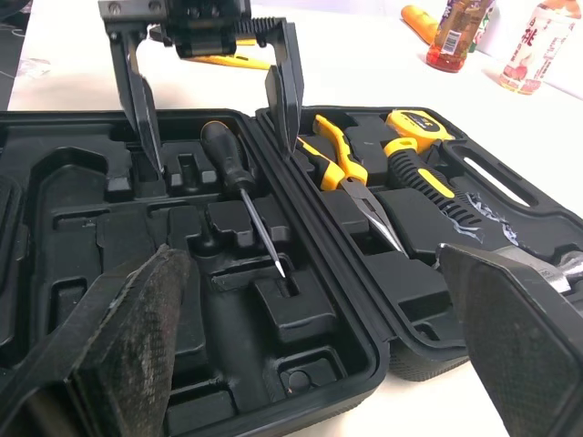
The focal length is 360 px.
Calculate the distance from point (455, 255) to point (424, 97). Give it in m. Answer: 0.435 meters.
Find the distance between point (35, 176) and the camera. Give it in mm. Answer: 207 millimeters.
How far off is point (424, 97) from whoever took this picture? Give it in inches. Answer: 18.5 inches.
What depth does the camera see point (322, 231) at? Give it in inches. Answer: 7.8 inches.
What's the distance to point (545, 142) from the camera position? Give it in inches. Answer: 16.5 inches.
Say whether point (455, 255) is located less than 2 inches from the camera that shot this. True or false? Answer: False.
